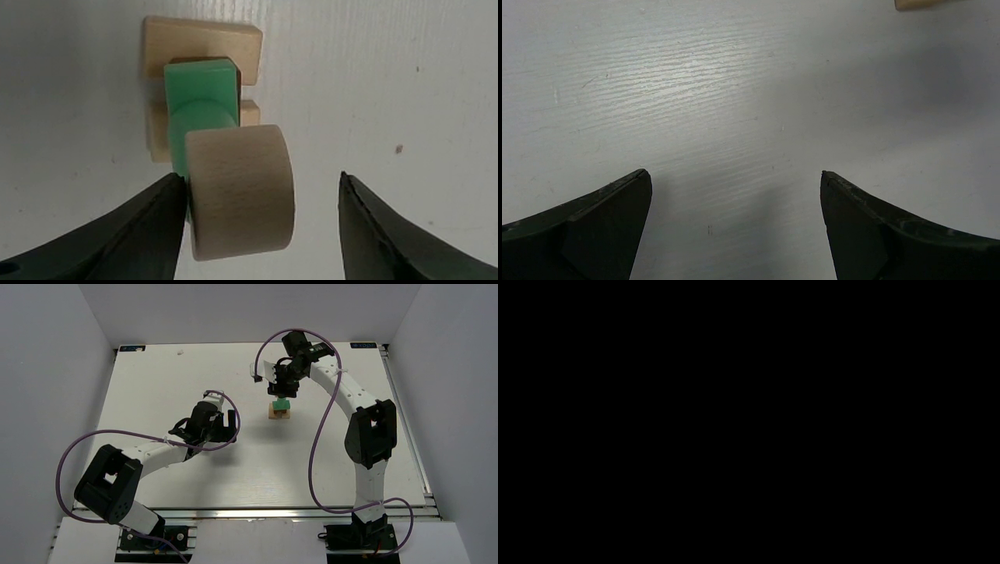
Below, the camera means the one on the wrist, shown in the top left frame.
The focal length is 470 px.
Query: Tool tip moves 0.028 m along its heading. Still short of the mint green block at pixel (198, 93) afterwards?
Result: yes
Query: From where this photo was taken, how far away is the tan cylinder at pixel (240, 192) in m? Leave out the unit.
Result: 0.134
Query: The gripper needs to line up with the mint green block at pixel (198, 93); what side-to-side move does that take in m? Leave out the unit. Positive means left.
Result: +0.030
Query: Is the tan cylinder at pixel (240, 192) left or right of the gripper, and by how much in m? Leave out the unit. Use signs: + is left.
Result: +0.005
